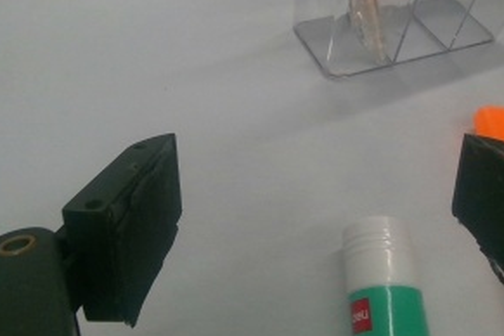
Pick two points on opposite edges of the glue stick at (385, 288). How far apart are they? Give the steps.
Actual span ≈ 2.3 cm
Opposite edges: (349, 293), (417, 285)
Span in pixels = √((417 - 349)² + (293 - 285)²) = 68 px
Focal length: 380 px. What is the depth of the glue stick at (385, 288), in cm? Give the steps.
Depth = focal length · actual span / span in pixels = 380 · 2.3 / 68 = 12.9 cm
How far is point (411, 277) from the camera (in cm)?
12.8
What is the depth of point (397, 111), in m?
0.208
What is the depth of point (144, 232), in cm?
7.5
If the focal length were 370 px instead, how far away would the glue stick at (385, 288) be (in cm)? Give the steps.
Depth = focal length · actual span / span in pixels = 370 · 2.3 / 68 = 12.5 cm
